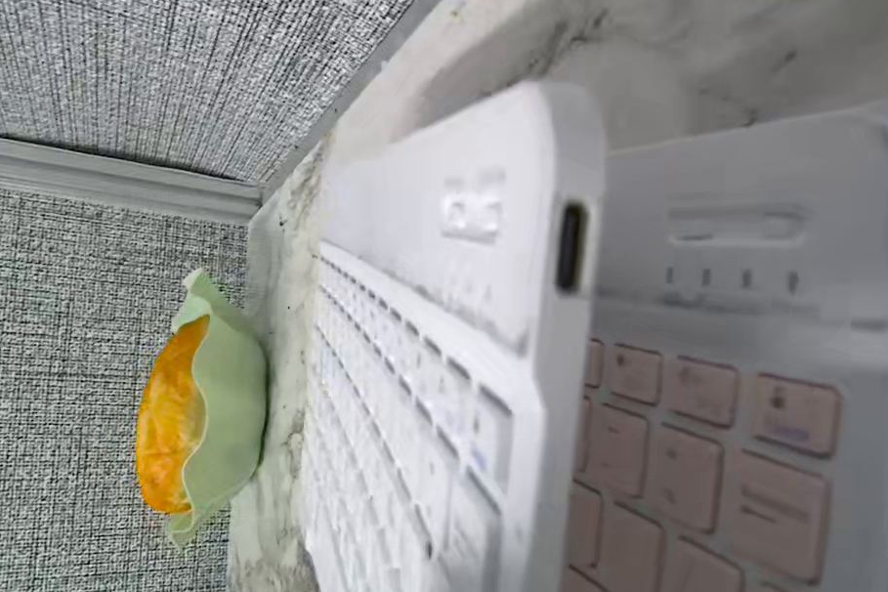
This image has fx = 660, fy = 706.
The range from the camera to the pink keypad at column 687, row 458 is 12 centimeters.
